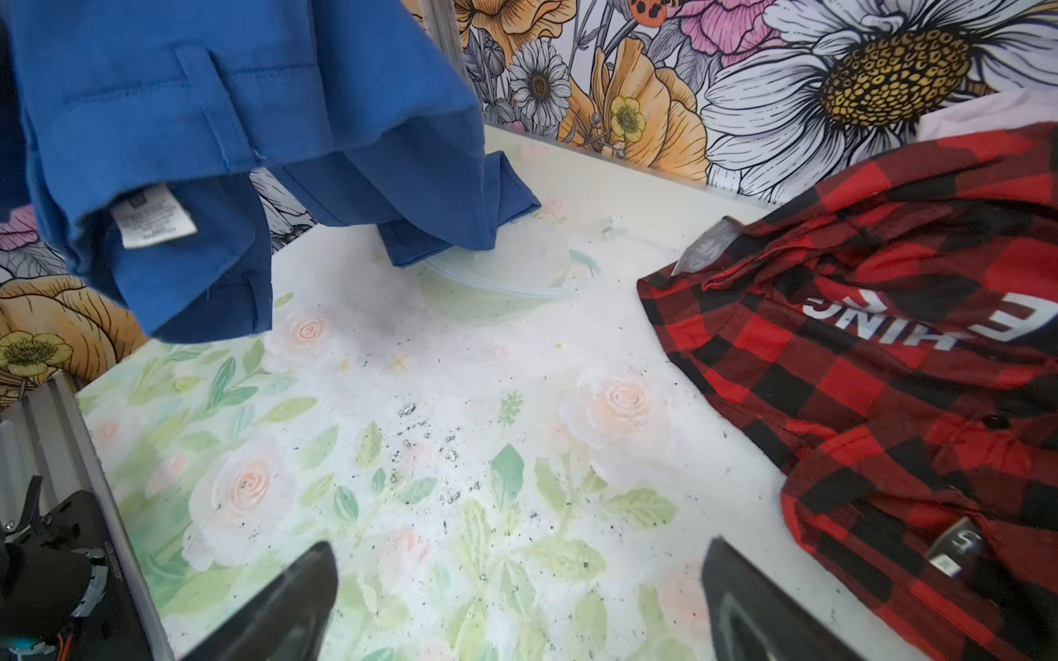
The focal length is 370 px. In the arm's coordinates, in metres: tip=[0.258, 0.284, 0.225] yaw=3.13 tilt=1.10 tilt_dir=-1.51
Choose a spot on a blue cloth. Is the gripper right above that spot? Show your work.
Blue cloth: at (185, 92)
Where the gripper would land: (557, 608)
Error right in the picture: about -0.133 m
Error up in the picture: about 0.162 m
Picture right, in the arm's axes = (cos(yaw), sin(yaw)) = (cos(3.13), sin(3.13)) = (-1.000, 0.012)
Picture up, in the arm's axes = (-sin(yaw), cos(yaw)) = (-0.012, -1.000)
Move = error right * picture right + error up * picture up = -0.133 * (-1.000, 0.012) + 0.162 * (-0.012, -1.000) = (0.131, -0.164) m
New position = tip + move = (0.258, 0.284) + (0.131, -0.164) = (0.389, 0.120) m
Distance to move = sqrt(0.131^2 + (-0.164)^2) = 0.210 m
Lined up (within 0.02 m)? 0.210 >= 0.02, so no
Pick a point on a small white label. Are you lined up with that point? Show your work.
Small white label: at (152, 218)
Where the gripper would land: (557, 608)
Error right in the picture: about -0.176 m
Error up in the picture: about 0.142 m
Picture right, in the arm's axes = (cos(yaw), sin(yaw)) = (cos(3.13), sin(3.13)) = (-1.000, 0.012)
Picture up, in the arm's axes = (-sin(yaw), cos(yaw)) = (-0.012, -1.000)
Move = error right * picture right + error up * picture up = -0.176 * (-1.000, 0.012) + 0.142 * (-0.012, -1.000) = (0.174, -0.144) m
New position = tip + move = (0.258, 0.284) + (0.174, -0.144) = (0.432, 0.140) m
Distance to move = sqrt(0.174^2 + (-0.144)^2) = 0.226 m
Lined up (within 0.02 m)? 0.226 >= 0.02, so no
